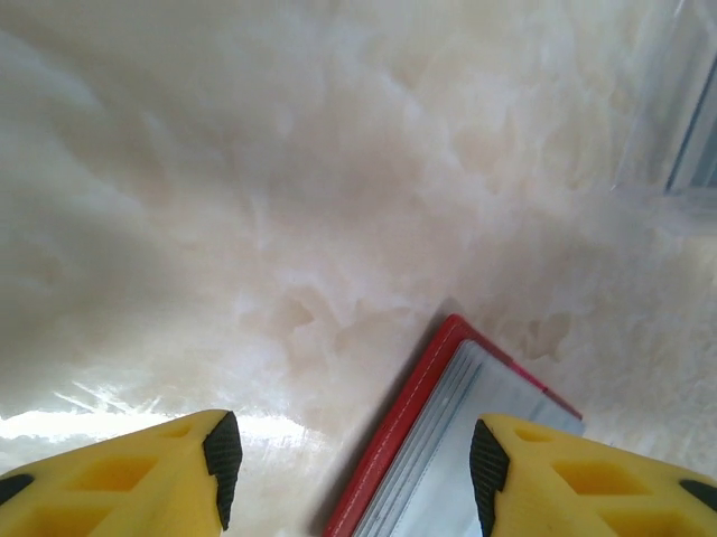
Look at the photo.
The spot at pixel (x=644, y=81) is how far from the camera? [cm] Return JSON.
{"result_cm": 21.3}

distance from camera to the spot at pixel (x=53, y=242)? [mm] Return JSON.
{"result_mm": 96}

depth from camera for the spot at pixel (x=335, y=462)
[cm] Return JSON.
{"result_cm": 16.3}

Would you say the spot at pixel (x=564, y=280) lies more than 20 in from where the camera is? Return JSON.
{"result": false}

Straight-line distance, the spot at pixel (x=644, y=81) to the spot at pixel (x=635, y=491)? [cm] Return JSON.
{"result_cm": 22.1}

